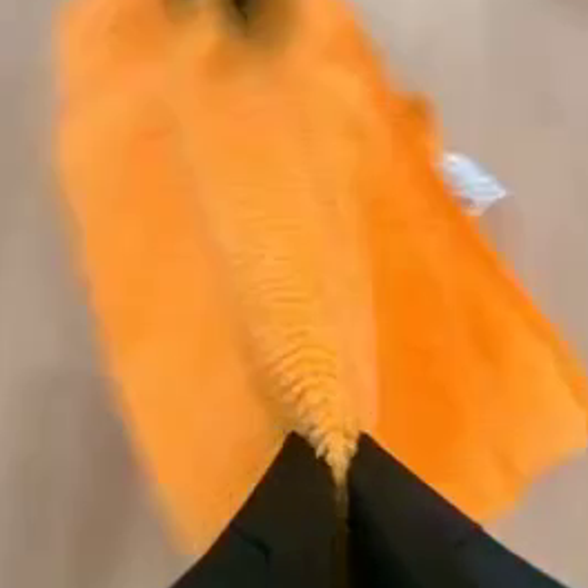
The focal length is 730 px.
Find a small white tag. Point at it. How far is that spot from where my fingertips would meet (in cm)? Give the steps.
Where the fingertips would meet: at (337, 475), depth ≈ 10.9 cm
Small white tag: at (475, 185), depth ≈ 23.2 cm
Ahead = object depth - fingertip depth = 23.2 - 10.9 = 12.3 cm
Right of the fingertips ≈ 5.6 cm
Down from the fingertips ≈ -7.2 cm
Distance = √(ahead² + right² + down²) = √(12.3² + 5.6² + (-7.2)²) = 15.3 cm
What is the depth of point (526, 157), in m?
0.236
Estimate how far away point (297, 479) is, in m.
0.086
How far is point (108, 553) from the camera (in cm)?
20.3
